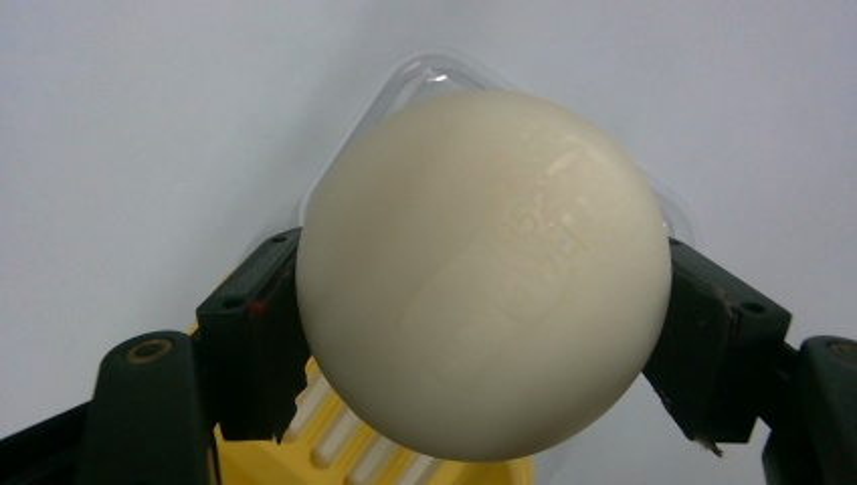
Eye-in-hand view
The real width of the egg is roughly 6.6cm.
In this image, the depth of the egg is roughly 6.9cm.
